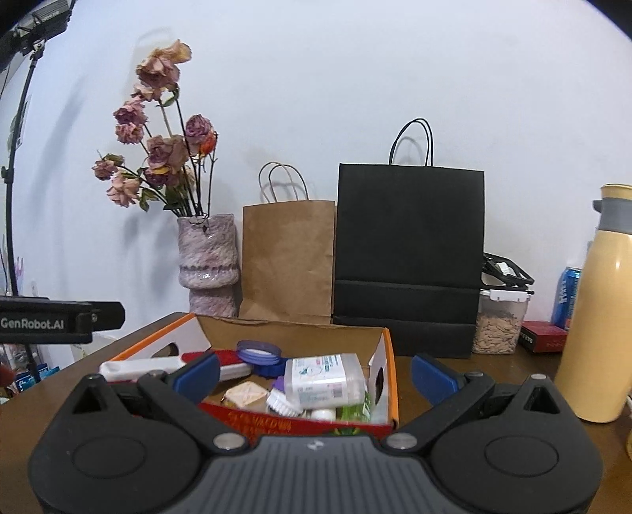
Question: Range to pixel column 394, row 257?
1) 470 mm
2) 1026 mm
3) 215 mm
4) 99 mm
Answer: 1

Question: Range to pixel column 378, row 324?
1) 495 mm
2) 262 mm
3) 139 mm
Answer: 1

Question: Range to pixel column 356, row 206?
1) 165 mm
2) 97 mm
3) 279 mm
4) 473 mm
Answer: 4

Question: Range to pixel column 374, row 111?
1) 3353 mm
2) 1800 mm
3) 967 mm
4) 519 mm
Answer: 4

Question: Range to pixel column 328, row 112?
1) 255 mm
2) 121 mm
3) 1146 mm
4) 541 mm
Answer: 4

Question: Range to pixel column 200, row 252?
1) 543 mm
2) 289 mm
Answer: 1

